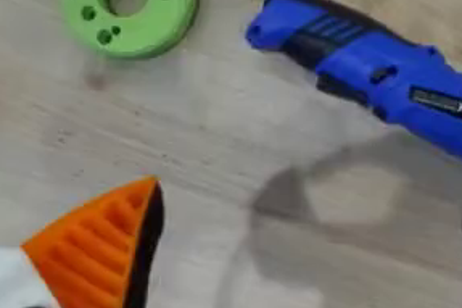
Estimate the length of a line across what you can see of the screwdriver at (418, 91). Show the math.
True size ≈ 5.1 cm
Opposite edges: (401, 126), (438, 52)
Size in pixels = √((438 - 401)² + (126 - 52)²) = 83 px
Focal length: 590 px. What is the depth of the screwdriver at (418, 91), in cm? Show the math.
Depth = focal length × true size / size in pixels = 590 × 5.1 / 83 = 36.3 cm
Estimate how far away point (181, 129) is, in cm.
40.3
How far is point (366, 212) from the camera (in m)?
0.395
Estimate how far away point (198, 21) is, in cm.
40.3
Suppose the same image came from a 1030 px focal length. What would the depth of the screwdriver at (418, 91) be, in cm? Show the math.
Depth = focal length × true size / size in pixels = 1030 × 5.1 / 83 = 63.3 cm
